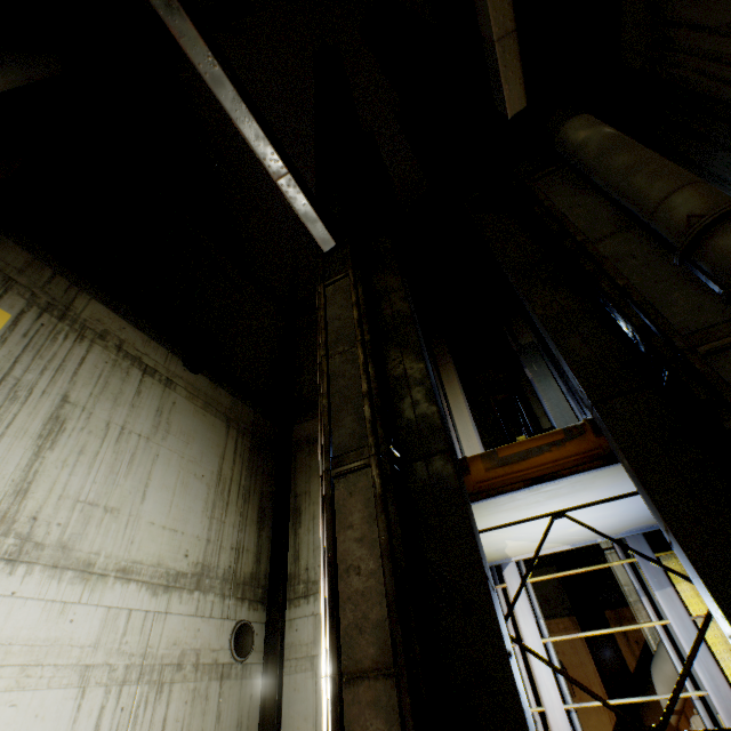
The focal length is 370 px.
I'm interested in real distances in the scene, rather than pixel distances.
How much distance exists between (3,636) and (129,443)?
359cm

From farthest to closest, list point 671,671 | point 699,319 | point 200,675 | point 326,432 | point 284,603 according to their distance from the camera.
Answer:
point 284,603 → point 200,675 → point 671,671 → point 326,432 → point 699,319

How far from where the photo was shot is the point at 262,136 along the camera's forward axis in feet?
15.2

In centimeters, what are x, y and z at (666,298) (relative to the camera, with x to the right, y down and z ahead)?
(244, -54, 296)

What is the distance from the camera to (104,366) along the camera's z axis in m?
8.30

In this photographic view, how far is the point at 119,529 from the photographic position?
23.9ft

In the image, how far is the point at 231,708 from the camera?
796 centimetres

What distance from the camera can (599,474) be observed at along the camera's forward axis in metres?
3.40

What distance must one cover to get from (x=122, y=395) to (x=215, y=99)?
19.3 m

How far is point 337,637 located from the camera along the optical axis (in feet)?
8.64

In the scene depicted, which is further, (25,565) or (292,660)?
(292,660)

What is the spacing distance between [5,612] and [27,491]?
69.1 inches

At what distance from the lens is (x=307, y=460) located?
12.4 meters

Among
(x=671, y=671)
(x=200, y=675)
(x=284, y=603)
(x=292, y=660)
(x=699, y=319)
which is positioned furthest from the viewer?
(x=284, y=603)

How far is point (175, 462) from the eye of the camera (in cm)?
904

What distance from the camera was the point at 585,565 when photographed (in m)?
7.46

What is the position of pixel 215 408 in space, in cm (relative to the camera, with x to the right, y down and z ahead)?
(-452, 129, 1101)

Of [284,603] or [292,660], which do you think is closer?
[292,660]

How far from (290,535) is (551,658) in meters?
7.90

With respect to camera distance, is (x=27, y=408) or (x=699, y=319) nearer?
(x=699, y=319)

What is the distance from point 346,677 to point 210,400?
965cm

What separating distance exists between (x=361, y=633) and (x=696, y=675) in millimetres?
4648

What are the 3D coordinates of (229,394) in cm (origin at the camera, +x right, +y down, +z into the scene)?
(-441, 94, 1180)
